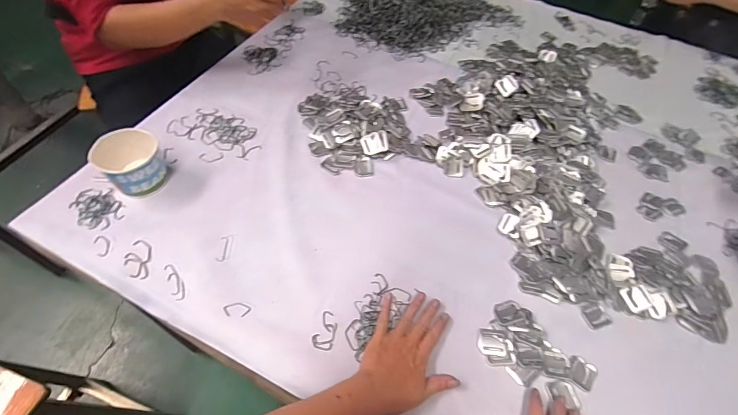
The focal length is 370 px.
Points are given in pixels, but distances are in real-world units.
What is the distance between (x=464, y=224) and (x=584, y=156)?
28.2cm

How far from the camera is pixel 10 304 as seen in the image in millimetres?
1211

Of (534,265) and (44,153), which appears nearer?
(534,265)

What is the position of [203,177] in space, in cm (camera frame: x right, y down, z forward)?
(-29.1, -5.3, 64.1)

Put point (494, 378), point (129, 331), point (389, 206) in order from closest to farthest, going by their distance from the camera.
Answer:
point (494, 378)
point (389, 206)
point (129, 331)

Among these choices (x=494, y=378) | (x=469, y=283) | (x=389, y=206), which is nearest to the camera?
(x=494, y=378)

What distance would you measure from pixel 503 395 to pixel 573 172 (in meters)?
0.40

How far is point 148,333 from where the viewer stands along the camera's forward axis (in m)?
1.20

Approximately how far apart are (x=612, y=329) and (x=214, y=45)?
1.28 meters

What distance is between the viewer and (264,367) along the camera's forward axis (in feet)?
1.57

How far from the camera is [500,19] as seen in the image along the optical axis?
100.6 cm

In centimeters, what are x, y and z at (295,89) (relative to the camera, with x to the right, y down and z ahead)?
(-15.7, -25.2, 77.9)

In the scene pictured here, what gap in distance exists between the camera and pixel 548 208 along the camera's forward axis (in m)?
0.61

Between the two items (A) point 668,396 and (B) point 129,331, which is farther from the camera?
(B) point 129,331

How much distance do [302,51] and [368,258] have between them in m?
0.55

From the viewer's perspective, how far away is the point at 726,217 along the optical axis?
0.67 meters

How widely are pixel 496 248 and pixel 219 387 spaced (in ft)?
3.31

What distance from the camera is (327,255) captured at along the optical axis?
57.3 centimetres

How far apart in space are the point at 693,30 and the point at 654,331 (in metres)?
0.91

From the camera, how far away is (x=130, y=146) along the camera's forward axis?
569 millimetres

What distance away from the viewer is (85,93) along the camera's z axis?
904 mm

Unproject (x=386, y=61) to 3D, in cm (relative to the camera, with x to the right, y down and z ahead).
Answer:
(4.1, -34.3, 85.6)

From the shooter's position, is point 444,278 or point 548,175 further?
point 548,175
